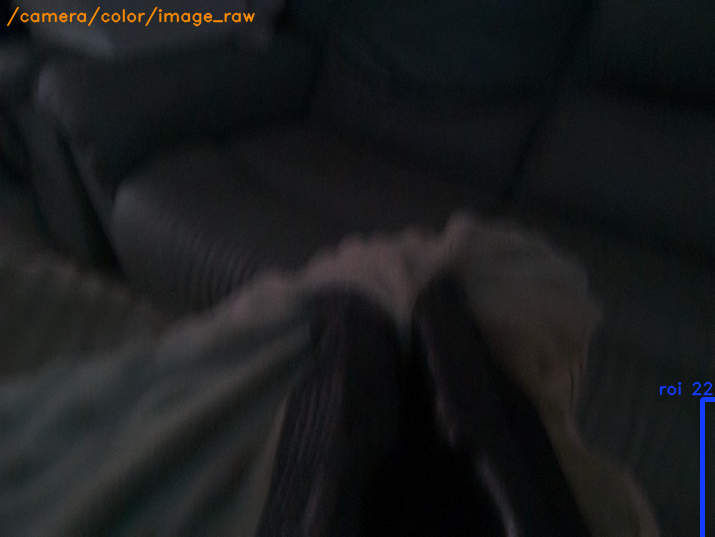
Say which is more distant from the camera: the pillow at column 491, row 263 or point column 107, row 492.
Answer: pillow at column 491, row 263
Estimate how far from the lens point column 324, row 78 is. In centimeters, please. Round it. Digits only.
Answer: 92
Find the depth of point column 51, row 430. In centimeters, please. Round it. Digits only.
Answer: 10
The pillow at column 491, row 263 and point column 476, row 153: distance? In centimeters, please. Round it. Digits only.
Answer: 77
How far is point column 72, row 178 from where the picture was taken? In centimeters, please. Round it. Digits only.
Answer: 85
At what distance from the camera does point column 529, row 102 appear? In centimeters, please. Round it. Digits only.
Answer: 80
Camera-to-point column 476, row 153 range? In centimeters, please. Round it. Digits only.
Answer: 84
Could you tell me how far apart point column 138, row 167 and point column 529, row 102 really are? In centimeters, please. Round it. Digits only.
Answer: 67
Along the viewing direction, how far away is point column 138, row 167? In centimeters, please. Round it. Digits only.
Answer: 72
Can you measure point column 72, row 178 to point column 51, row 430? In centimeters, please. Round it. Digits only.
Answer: 92
